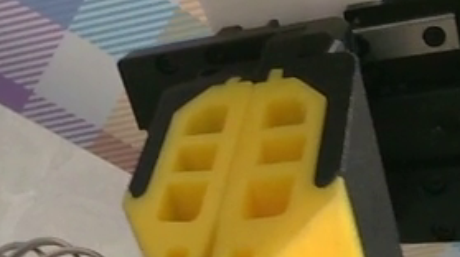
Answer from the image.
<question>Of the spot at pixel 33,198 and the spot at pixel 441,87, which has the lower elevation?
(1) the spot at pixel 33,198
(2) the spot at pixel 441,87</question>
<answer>1</answer>
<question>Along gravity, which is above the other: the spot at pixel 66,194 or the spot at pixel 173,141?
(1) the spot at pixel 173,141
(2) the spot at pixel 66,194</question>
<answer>1</answer>
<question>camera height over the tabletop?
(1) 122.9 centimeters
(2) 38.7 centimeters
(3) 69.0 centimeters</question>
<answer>2</answer>
